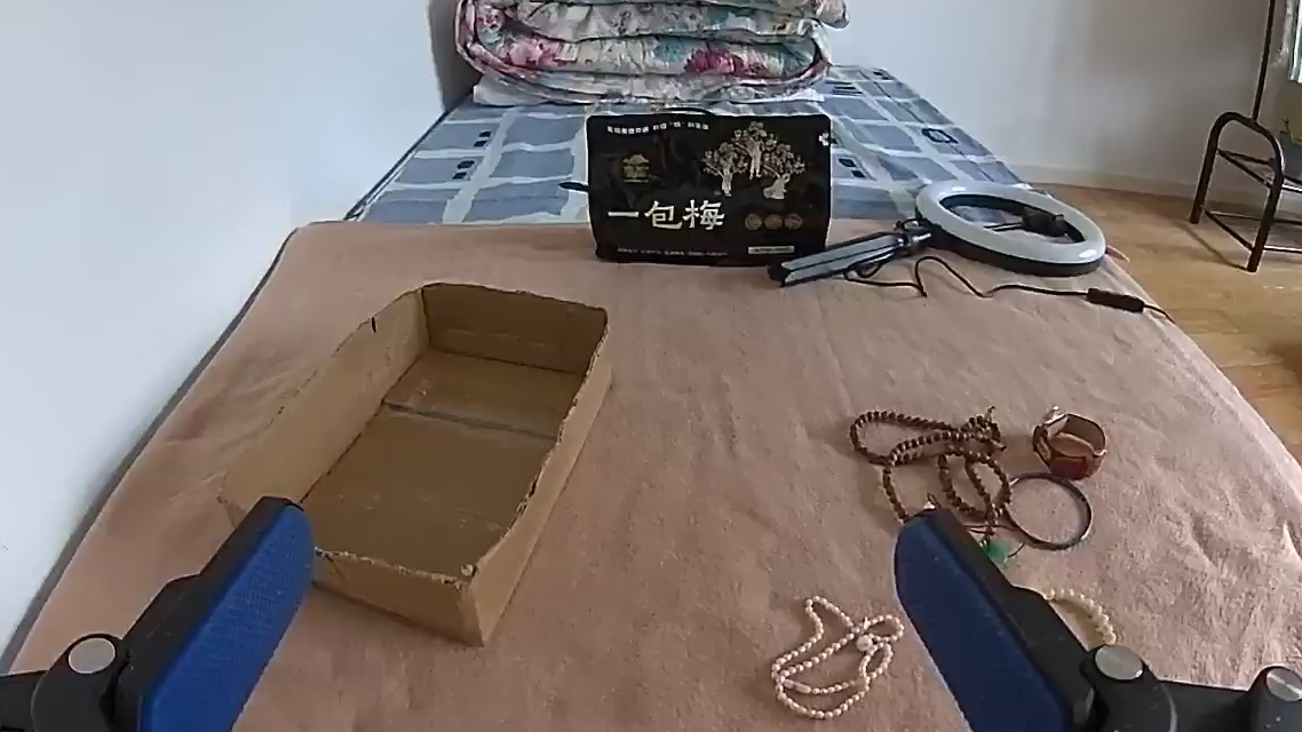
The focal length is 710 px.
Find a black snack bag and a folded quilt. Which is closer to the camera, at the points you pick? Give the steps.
Black snack bag: pixel (709, 203), depth ≈ 67.8 cm
Folded quilt: pixel (651, 20), depth ≈ 126.2 cm
Compare the depths: 67.8 < 126.2
Closer: black snack bag
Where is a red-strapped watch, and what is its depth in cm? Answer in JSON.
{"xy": [1070, 445], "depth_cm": 42.3}
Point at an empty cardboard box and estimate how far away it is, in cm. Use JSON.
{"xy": [435, 455], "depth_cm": 46.7}
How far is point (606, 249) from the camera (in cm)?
71.9
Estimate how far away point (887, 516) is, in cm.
40.9
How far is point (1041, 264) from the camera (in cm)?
66.5
